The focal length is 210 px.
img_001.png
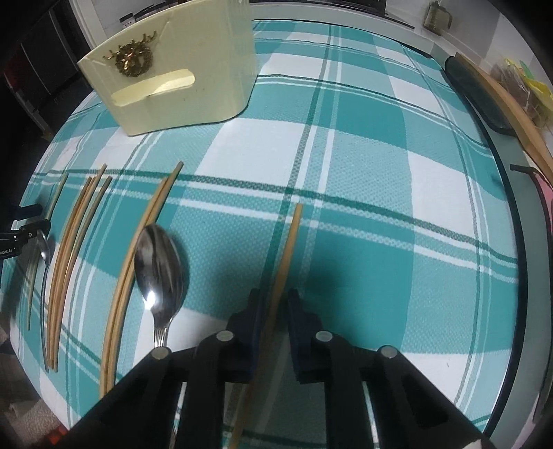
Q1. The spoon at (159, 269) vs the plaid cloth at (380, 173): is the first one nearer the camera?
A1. yes

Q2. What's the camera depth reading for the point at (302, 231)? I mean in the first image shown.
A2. 140 millimeters

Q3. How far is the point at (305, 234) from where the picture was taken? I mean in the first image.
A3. 139 millimeters

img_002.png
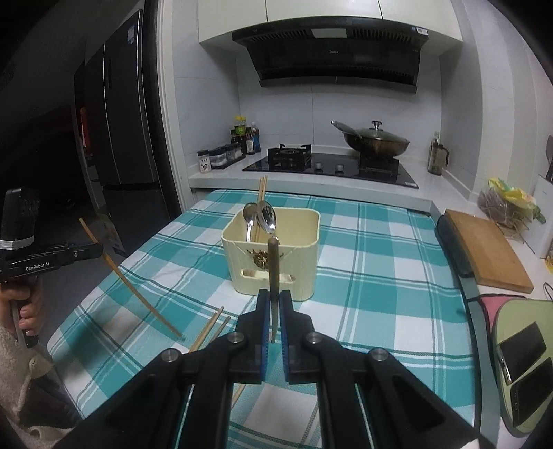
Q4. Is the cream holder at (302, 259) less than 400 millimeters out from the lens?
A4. yes

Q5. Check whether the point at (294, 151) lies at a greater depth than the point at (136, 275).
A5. yes

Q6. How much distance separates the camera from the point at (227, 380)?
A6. 61 millimeters

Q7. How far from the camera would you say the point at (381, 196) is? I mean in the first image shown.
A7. 146 millimeters

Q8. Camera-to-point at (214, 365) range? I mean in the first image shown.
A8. 63 millimeters

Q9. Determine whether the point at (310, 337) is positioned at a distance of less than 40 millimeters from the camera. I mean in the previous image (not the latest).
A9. no

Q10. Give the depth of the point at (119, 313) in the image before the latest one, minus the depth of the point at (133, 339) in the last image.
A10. -183 millimeters

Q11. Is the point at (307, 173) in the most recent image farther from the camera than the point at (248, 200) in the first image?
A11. yes

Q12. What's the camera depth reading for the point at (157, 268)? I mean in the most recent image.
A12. 479 millimeters

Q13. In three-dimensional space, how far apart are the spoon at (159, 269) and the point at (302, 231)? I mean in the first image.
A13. 95 millimeters

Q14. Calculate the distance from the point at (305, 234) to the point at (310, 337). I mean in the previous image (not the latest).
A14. 74 millimeters

